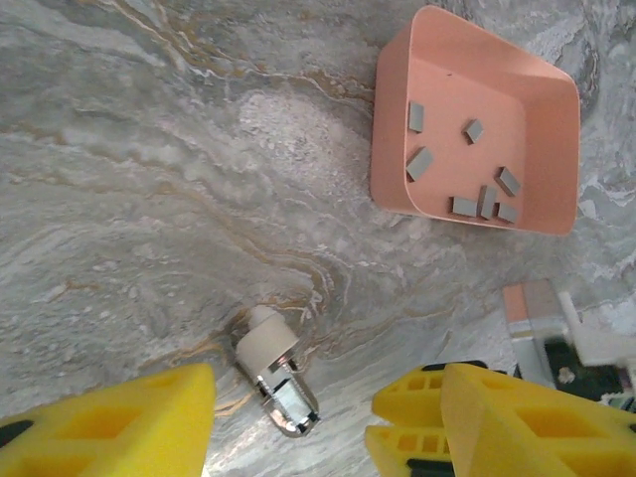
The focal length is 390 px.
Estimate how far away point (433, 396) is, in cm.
22.1
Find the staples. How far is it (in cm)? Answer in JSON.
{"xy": [468, 206], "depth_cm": 30.4}
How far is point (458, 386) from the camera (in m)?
0.082
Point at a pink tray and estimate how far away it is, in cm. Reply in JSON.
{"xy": [393, 149], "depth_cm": 23.6}
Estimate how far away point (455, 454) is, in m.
0.085
